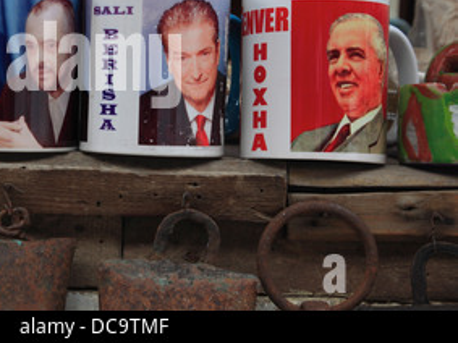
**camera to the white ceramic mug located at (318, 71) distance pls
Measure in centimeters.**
71.9 cm

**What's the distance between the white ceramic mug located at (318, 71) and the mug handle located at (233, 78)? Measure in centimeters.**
7.5 cm

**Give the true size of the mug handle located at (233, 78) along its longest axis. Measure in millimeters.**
72 mm

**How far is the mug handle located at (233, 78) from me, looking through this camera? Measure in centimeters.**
78.3 cm

